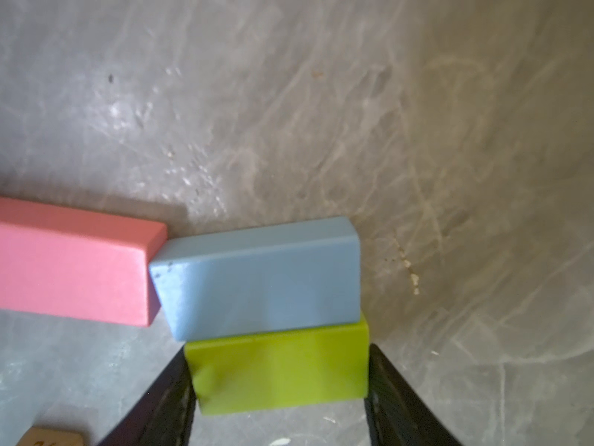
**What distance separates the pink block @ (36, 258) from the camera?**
6.5 cm.

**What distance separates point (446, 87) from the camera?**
7.3 cm.

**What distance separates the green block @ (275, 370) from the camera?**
8.3 cm.

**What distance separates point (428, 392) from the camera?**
12.3 cm.

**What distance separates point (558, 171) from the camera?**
8.7 cm.

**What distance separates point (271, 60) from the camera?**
6.6 cm.

